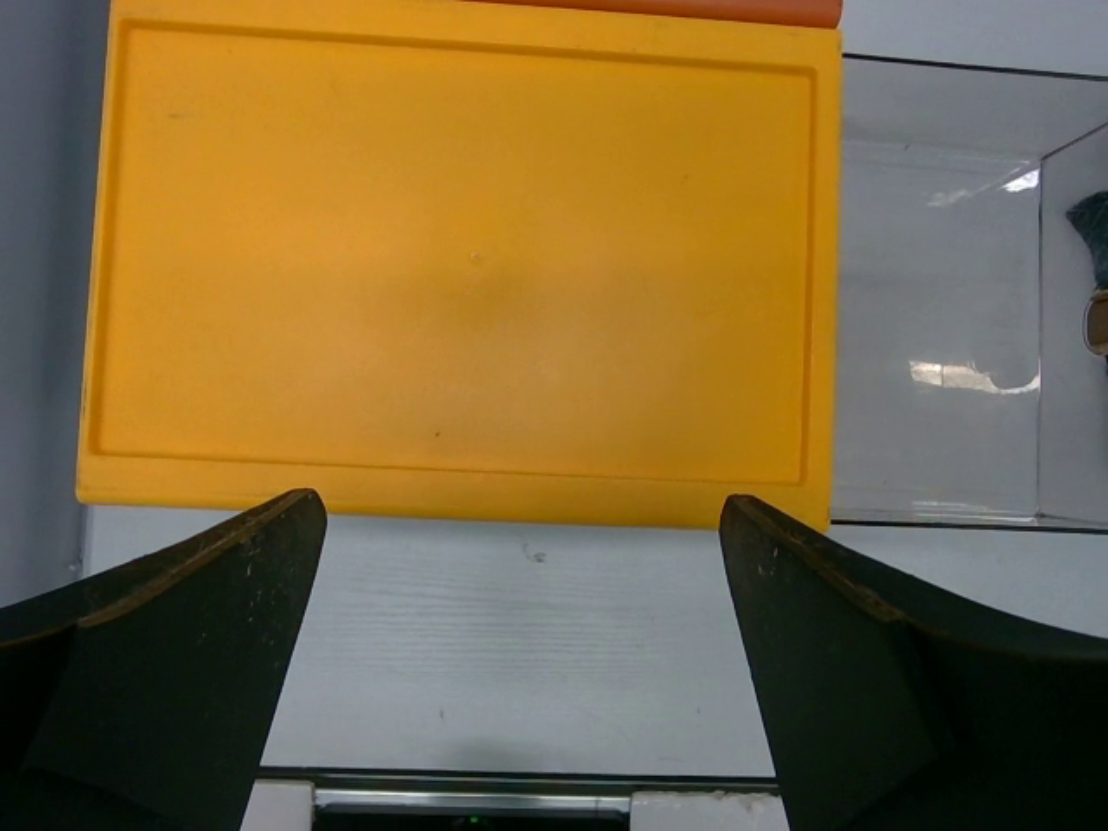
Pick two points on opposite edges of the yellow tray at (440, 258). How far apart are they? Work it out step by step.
Real span ~ 22.7 cm
Edges: (96, 243), (832, 276)
Span in pixels = sqrt((832 - 96)**2 + (276 - 243)**2) = 737 px
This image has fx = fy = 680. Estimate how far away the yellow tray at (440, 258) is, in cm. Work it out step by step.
Distance = focal length * real span / span in pixels = 680 * 22.7 / 737 = 20.9 cm
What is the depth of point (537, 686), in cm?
43.2
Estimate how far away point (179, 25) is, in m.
0.206
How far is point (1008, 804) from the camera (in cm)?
6.3
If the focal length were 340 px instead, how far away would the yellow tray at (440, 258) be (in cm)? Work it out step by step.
Distance = focal length * real span / span in pixels = 340 * 22.7 / 737 = 10.5 cm
